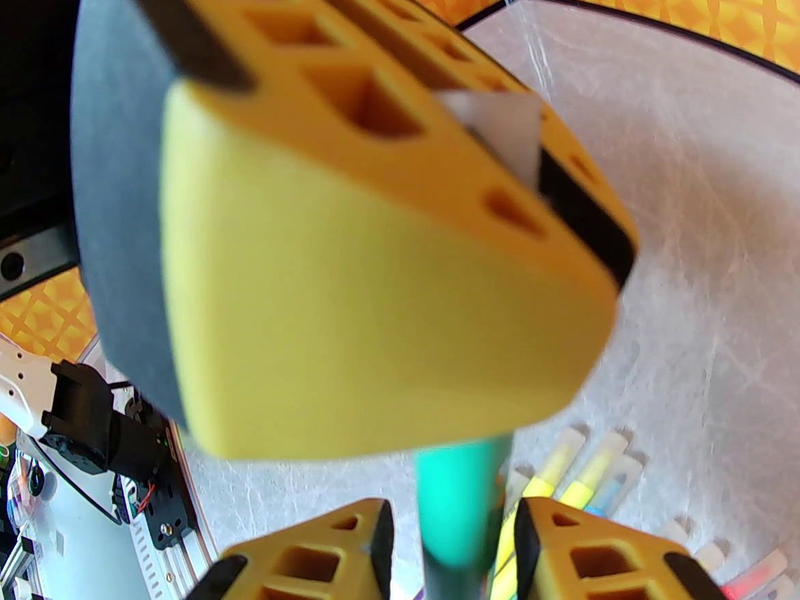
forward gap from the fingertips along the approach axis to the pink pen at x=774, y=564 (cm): 1.1
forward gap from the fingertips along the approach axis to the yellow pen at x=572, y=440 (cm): 12.5
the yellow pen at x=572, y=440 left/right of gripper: right
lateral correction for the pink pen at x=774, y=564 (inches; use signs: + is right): +7.3
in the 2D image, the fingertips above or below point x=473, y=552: above
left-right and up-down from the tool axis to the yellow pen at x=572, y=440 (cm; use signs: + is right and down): +7.5, +12.0
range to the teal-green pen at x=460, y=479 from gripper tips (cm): 3.0
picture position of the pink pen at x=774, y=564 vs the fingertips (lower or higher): lower
